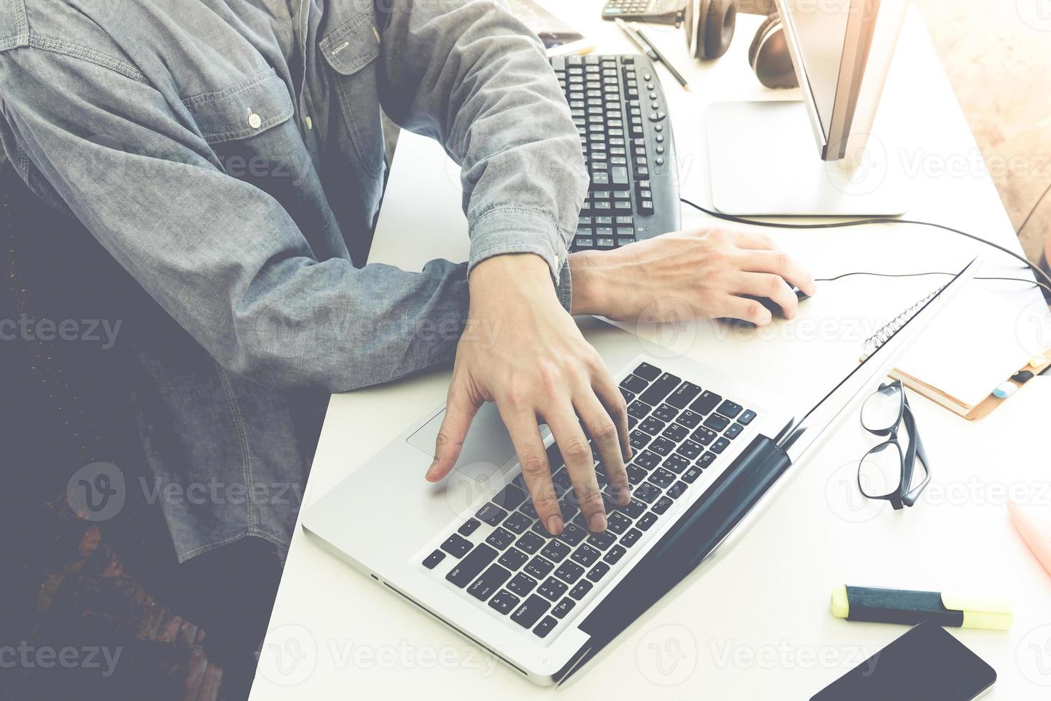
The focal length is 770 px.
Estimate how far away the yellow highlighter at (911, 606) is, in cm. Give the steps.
Edge pixels: (830, 602), (1013, 615)
Physical size parallel to the image plane ≈ 12.9 cm
Size in pixels = √((1013 − 830)² + (615 − 602)²) = 183 px
Distance = focal length × physical size ÷ size in pixels = 770 × 12.9 ÷ 183 = 54.3 cm
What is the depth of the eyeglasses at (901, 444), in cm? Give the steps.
Edge pixels: (872, 392), (908, 507)
Physical size parallel to the image plane ≈ 10.1 cm
Size in pixels = √((908 − 872)² + (507 − 392)²) = 121 px
Distance = focal length × physical size ÷ size in pixels = 770 × 10.1 ÷ 121 = 64.3 cm
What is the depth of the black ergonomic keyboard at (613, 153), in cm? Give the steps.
Edge pixels: (606, 55), (627, 244)
Physical size parallel to the image plane ≈ 22.6 cm
Size in pixels = √((627 − 606)² + (244 − 55)²) = 190 px
Distance = focal length × physical size ÷ size in pixels = 770 × 22.6 ÷ 190 = 91.6 cm
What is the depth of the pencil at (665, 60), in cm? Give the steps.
Edge pixels: (635, 31), (689, 90)
Physical size parallel to the image plane ≈ 11.6 cm
Size in pixels = √((689 − 635)² + (90 − 31)²) = 80 px
Distance = focal length × physical size ÷ size in pixels = 770 × 11.6 ÷ 80 = 111.7 cm
